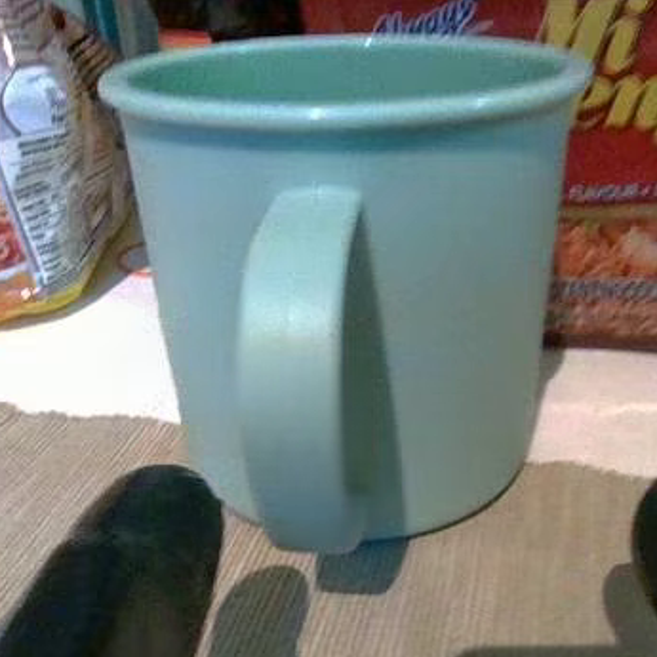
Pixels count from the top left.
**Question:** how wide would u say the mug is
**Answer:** Approx. 6.7 cm.

